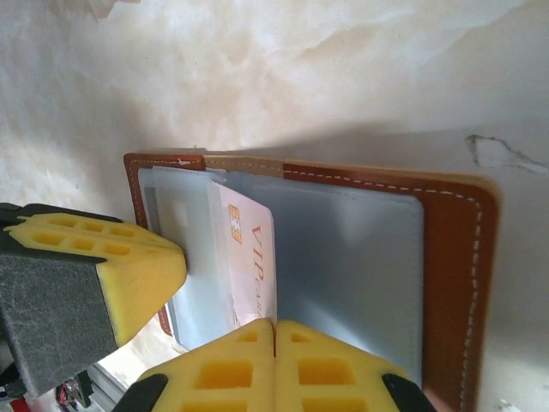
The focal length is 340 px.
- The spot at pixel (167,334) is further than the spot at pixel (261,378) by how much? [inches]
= 5.4
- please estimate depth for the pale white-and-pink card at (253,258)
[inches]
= 4.5
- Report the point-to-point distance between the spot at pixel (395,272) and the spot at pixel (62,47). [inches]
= 7.9
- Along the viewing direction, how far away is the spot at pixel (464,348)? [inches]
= 3.6
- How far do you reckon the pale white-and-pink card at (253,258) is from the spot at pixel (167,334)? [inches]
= 4.6
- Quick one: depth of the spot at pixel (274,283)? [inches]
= 4.1
